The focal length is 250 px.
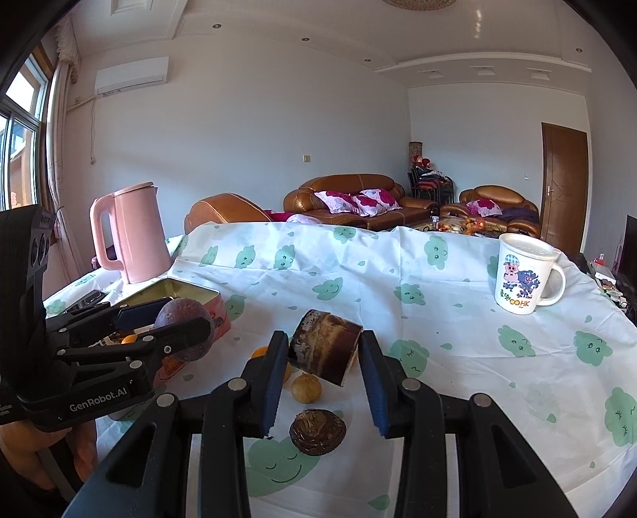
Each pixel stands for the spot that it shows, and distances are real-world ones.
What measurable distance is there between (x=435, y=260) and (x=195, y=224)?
167.5cm

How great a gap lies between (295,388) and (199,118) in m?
2.75

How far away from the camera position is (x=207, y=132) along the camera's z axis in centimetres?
204.7

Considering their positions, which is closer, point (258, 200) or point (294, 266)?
point (294, 266)

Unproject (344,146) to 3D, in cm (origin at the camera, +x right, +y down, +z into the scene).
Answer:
(33.7, -185.1, 318.5)

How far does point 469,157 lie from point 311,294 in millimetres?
4436

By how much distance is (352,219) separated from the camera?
2.40m

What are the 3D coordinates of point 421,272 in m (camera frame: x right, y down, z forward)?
(0.169, -0.004, 0.392)

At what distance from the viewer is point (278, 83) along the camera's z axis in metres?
2.30

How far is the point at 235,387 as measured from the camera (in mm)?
73

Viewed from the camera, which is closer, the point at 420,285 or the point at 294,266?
the point at 420,285

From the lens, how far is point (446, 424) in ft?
0.20

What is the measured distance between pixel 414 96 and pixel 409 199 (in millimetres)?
2482

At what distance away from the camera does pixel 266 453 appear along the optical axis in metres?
0.14

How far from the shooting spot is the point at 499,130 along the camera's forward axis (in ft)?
8.88

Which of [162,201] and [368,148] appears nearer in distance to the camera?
[162,201]

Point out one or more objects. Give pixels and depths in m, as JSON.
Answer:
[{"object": "white mug", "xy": [525, 274], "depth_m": 0.239}, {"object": "pink kettle", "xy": [129, 235], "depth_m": 0.408}, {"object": "small yellowish round fruit", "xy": [305, 389], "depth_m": 0.178}]

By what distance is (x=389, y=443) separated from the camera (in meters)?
0.14
